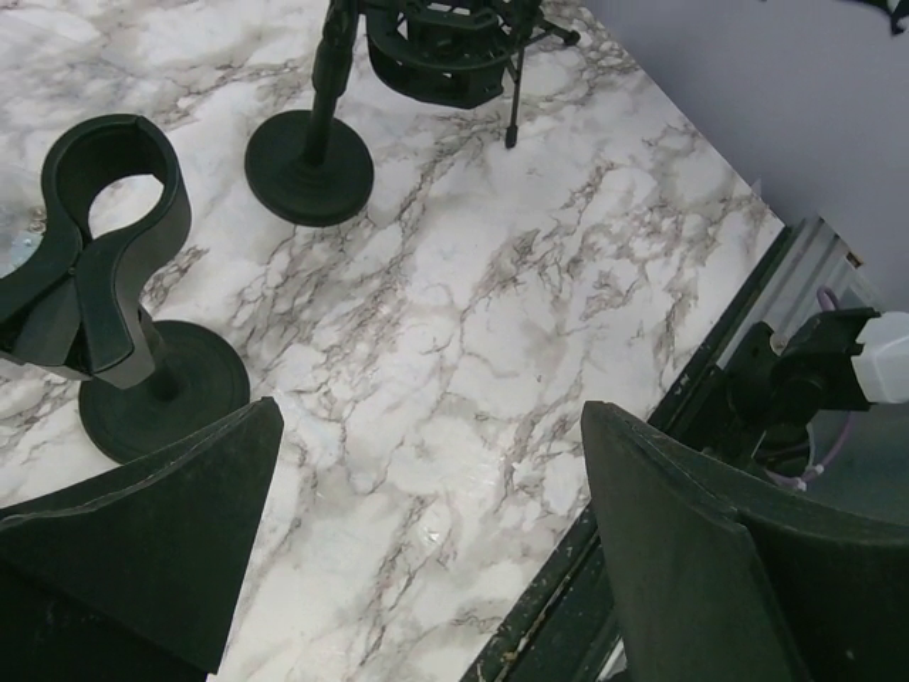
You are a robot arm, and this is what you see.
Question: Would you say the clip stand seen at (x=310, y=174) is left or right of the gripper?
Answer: I'm going with left.

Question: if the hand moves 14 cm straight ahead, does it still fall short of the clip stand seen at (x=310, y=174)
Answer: Yes

